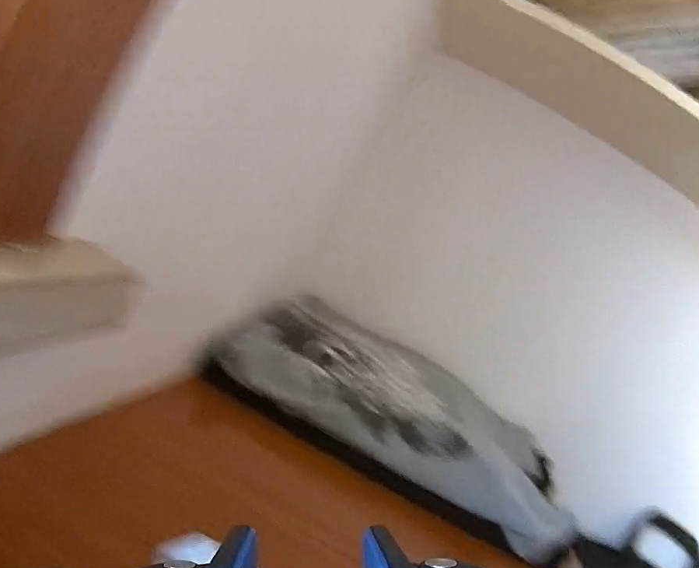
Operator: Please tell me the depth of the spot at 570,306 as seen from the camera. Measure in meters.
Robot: 0.751
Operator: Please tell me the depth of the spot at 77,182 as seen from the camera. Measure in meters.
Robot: 0.220
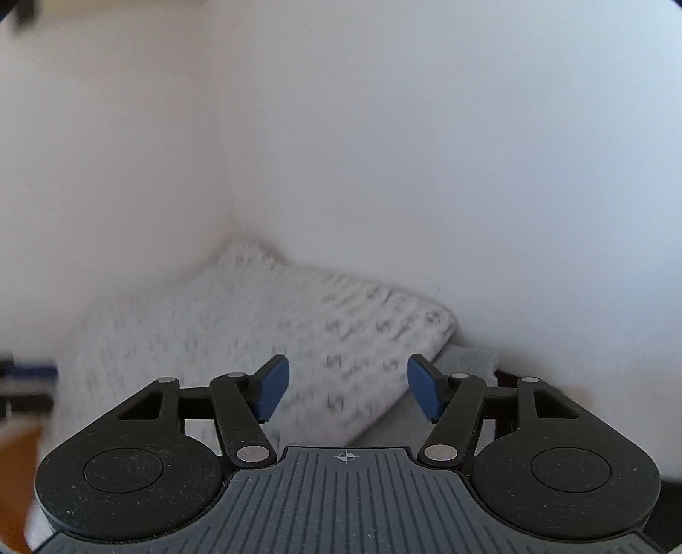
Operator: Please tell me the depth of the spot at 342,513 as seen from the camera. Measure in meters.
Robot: 0.040
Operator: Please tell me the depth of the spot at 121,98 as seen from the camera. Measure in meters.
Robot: 0.216
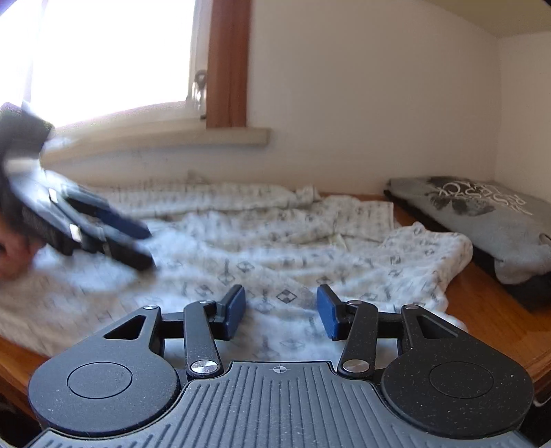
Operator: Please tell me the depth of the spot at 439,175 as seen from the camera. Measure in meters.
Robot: 0.431
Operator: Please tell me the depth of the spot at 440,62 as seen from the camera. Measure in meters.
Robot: 0.350
